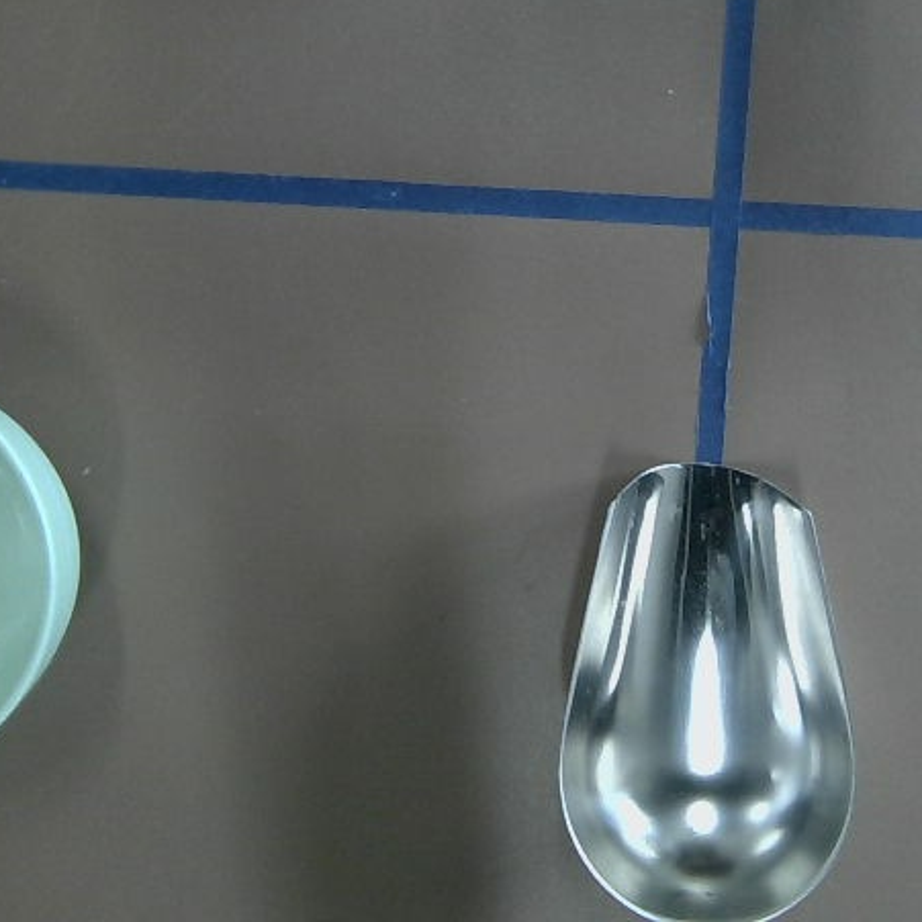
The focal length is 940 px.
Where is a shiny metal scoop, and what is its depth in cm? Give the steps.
Position in the image: (710, 718)
Endpoints: (569, 693), (845, 693)
Size in the image = 845 − 569 = 276 px
Real size ≈ 9.3 cm
Depth = focal length × real size / size in the image = 940 × 9.3 / 276 = 31.7 cm
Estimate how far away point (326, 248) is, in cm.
33.5
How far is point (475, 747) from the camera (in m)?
0.343
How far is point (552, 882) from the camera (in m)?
0.345
